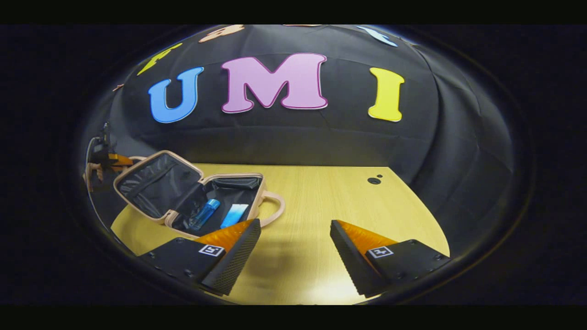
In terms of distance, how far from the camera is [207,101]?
423mm

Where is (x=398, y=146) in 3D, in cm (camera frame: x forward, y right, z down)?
(53.8, 47.5, -11.3)

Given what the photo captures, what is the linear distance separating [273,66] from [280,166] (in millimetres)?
468

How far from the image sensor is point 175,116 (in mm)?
432

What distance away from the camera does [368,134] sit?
20.23 inches

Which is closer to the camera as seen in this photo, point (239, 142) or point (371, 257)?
point (371, 257)

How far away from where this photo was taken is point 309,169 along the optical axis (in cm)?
62.4

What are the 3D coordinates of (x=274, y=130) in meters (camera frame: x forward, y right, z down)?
(0.519, -0.073, -0.159)

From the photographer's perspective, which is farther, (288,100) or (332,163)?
(332,163)

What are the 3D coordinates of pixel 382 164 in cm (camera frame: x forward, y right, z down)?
(60.9, 42.3, -2.4)

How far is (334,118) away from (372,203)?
0.357 metres

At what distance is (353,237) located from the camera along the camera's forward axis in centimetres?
10.2

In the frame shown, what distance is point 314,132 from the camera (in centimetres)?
52.0

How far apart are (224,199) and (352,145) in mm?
530

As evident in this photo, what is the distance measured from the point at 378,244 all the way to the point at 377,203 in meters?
0.394

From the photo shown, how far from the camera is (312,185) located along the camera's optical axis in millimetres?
520

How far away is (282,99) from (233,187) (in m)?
0.385

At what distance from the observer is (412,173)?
0.626 metres

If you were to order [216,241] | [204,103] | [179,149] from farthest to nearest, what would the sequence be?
[179,149], [204,103], [216,241]

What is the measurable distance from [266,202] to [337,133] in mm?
379

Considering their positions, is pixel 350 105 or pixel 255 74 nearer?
pixel 255 74

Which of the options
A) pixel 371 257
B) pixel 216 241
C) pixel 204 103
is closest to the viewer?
pixel 371 257

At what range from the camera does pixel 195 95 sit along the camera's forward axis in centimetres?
39.8
